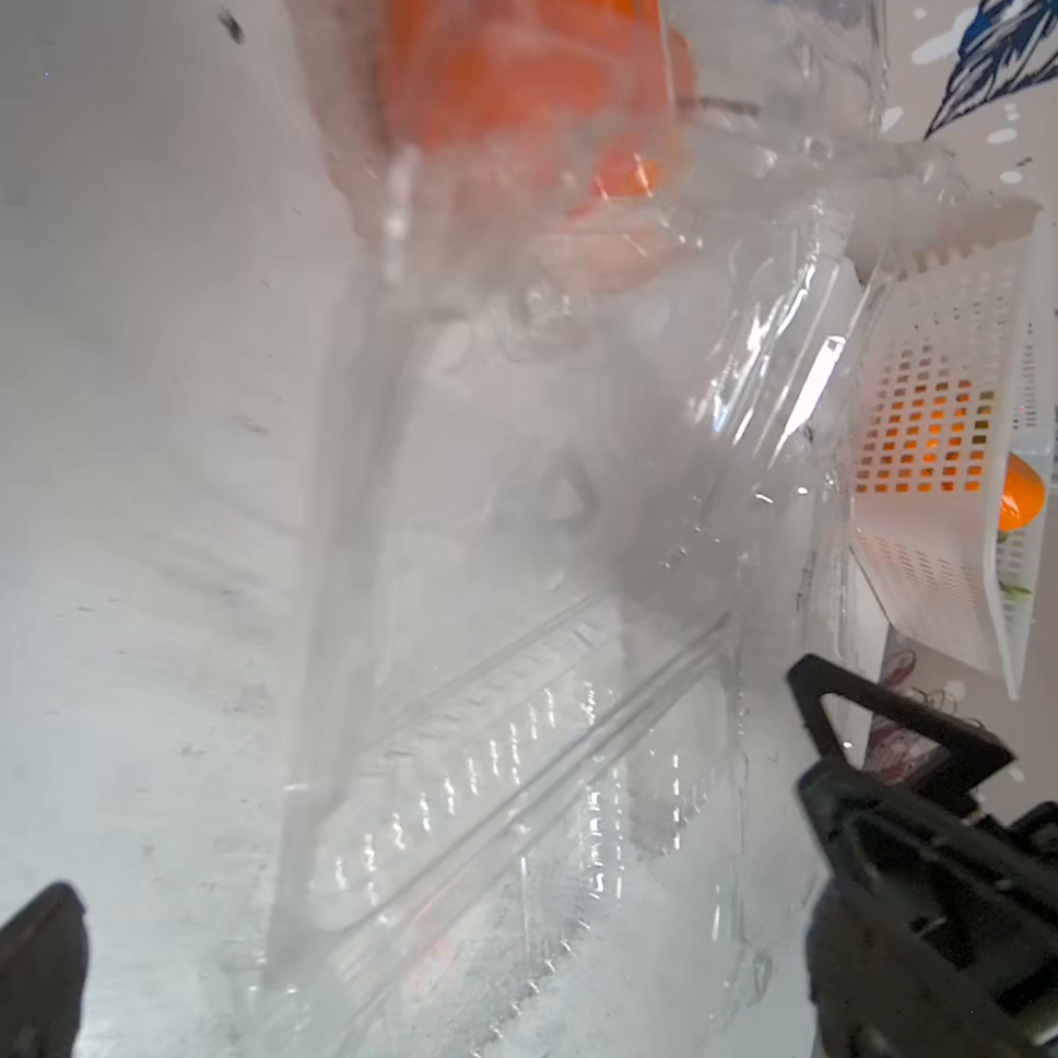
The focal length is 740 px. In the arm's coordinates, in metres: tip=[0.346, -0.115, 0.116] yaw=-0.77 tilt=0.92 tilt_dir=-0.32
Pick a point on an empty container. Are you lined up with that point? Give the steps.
Empty container: at (532, 765)
Going straight down, the gripper lands at: (93, 710)
Error right in the picture ~ 0.165 m
Error up in the picture ~ -0.070 m
Picture right, in the arm's axes = (cos(yaw), sin(yaw)) = (cos(-0.77), sin(-0.77)) = (0.718, -0.696)
Picture up, in the arm's axes = (-sin(yaw), cos(yaw)) = (0.696, 0.718)
Move = error right * picture right + error up * picture up = 0.165 * (0.718, -0.696) + (-0.070) * (0.696, 0.718) = (0.070, -0.165) m
New position = tip + move = (0.346, -0.115) + (0.070, -0.165) = (0.416, -0.280) m
Length of the move = sqrt(0.070**2 + (-0.165)**2) = 0.179 m
Lined up (within 0.02 m)? 0.179 >= 0.02, so no
